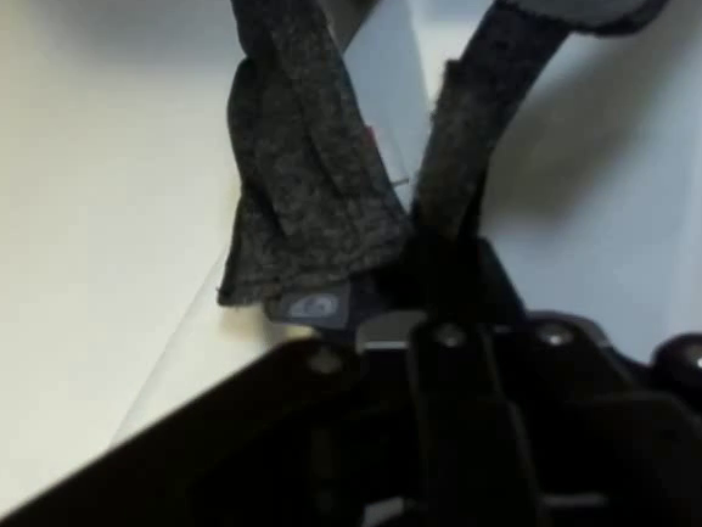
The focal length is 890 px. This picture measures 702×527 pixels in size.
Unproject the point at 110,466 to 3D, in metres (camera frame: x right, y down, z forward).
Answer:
(-0.027, 0.023, 0.099)

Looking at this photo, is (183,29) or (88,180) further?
(183,29)

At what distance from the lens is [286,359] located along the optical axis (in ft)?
0.395

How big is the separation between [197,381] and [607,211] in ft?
0.371

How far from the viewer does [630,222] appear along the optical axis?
233 millimetres

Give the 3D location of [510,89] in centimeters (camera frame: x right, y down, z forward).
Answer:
(3.0, -3.4, 17.3)

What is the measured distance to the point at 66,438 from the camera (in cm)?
21.2

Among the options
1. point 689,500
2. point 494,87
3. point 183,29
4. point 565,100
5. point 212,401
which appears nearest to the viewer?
point 689,500

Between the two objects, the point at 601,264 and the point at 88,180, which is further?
the point at 88,180

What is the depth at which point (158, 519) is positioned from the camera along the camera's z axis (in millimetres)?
92

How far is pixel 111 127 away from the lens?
0.287 meters

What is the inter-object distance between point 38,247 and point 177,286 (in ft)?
0.158

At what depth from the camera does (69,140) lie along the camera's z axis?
285mm

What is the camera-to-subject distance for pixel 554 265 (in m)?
0.228

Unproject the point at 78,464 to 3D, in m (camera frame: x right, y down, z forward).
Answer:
(-0.064, 0.047, 0.207)

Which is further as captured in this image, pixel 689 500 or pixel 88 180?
pixel 88 180

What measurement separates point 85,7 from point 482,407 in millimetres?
285

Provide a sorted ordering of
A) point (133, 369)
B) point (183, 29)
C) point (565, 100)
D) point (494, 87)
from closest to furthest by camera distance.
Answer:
point (494, 87), point (133, 369), point (565, 100), point (183, 29)

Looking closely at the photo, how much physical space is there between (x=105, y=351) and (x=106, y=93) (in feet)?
0.362

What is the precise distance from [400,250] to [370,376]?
0.162ft

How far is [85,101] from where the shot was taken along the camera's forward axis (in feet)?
0.977

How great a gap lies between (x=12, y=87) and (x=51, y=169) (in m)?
0.054

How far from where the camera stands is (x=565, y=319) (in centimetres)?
13.5
